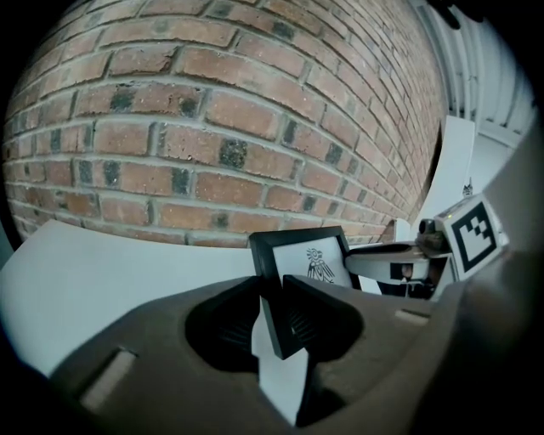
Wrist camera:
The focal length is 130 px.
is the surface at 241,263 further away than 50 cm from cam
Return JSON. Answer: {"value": false}
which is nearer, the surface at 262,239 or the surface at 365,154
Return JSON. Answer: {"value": "surface at 262,239"}
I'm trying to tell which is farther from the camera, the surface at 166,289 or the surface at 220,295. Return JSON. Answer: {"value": "surface at 166,289"}
